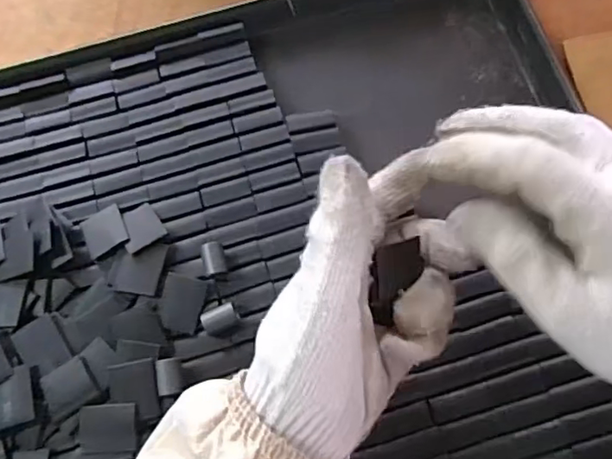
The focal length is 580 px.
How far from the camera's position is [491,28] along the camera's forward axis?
41.7 centimetres

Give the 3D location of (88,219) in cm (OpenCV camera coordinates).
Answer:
(-13.9, -0.7, 37.1)

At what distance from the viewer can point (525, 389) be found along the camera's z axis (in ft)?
1.052

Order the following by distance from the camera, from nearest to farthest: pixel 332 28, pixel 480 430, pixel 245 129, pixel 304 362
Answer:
pixel 304 362 → pixel 480 430 → pixel 245 129 → pixel 332 28

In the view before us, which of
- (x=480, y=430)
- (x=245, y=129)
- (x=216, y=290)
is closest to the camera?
(x=480, y=430)

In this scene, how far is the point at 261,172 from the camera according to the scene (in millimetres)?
376

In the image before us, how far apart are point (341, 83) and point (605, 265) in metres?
0.251

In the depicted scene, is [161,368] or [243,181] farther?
[243,181]

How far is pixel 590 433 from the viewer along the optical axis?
31.0cm

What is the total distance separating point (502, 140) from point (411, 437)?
0.177m

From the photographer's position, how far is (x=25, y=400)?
12.80 inches

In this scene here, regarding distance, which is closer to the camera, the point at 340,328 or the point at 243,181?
the point at 340,328

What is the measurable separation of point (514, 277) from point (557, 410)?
0.125 metres

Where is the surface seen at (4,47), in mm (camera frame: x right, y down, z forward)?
(-231, -140, 445)

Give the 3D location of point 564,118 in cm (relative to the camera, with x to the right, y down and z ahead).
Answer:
(10.8, -4.6, 23.9)

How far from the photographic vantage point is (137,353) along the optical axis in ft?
1.102

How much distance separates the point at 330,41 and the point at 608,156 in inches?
10.16

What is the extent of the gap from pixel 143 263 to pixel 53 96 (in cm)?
14.9

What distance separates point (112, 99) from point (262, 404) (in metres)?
0.262

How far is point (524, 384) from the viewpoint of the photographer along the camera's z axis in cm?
32.1

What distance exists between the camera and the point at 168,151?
388mm

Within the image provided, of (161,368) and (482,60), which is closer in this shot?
(161,368)

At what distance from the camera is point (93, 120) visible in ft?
1.316
